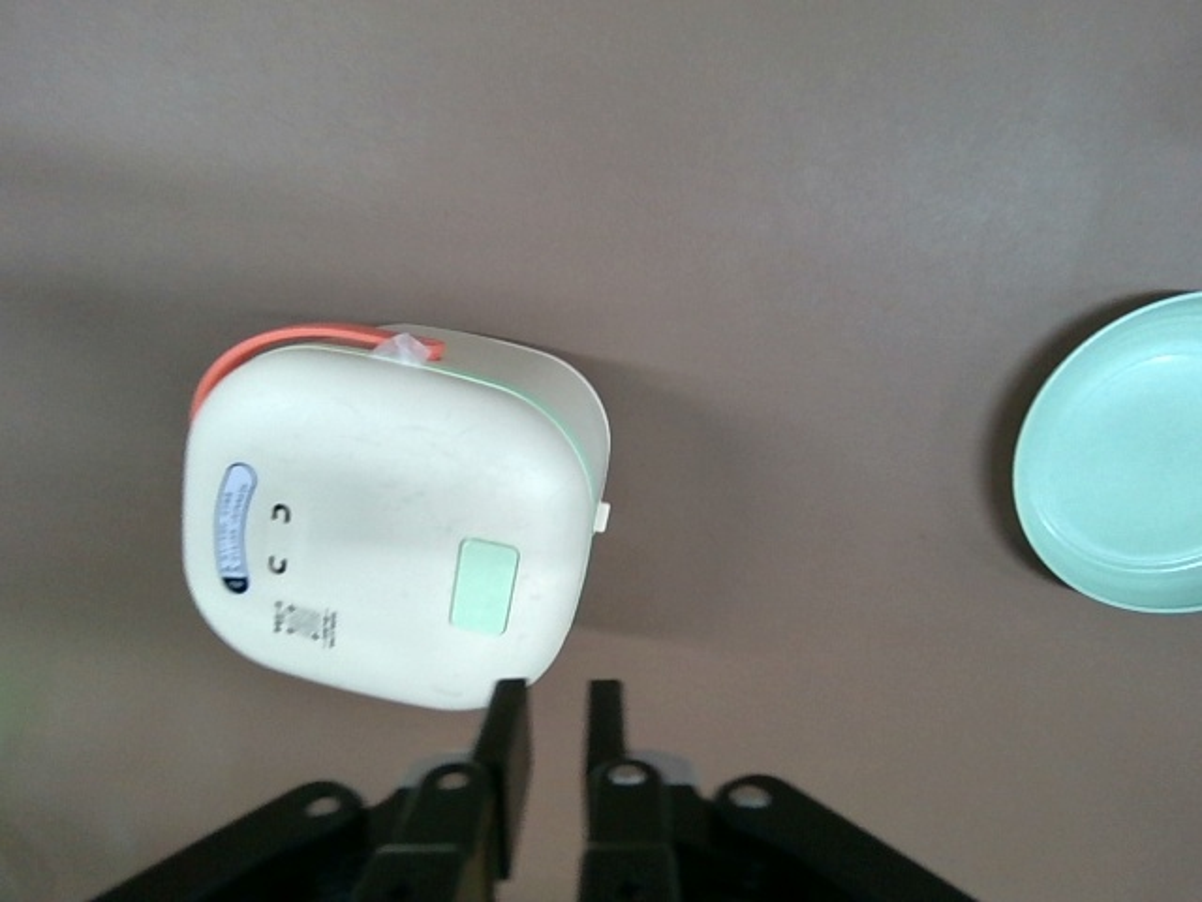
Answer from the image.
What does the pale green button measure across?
0.025 m
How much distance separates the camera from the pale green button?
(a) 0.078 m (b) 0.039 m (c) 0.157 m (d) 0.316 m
(d)
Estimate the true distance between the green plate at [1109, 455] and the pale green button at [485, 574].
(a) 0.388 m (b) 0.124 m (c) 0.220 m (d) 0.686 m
(a)
